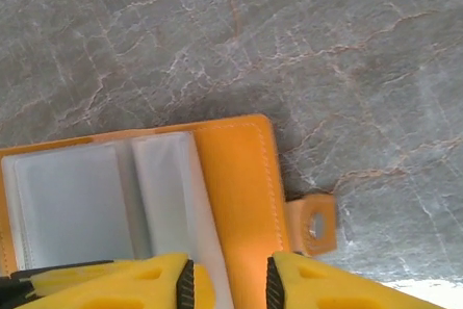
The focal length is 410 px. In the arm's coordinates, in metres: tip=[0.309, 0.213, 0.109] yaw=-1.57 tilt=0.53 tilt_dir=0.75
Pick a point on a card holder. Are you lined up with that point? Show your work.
Card holder: at (240, 184)
Spot straight below the gripper: (308, 181)
Gap right in the image: about -0.030 m
Gap up in the image: about -0.002 m
Image right, in the arm's axes = (cos(yaw), sin(yaw)) = (cos(-1.57), sin(-1.57)) = (0.001, -1.000)
Image up, in the arm's axes = (-sin(yaw), cos(yaw)) = (1.000, 0.001)
Move = gap right * image right + gap up * image up = -0.030 * (0.001, -1.000) + (-0.002) * (1.000, 0.001) = (-0.002, 0.030) m
Target = tip + move = (0.309, 0.213) + (-0.002, 0.030) = (0.307, 0.243) m
Distance to move = sqrt((-0.002)^2 + 0.030^2) = 0.030 m
Lined up (within 0.02 m)? 0.030 >= 0.02, so no
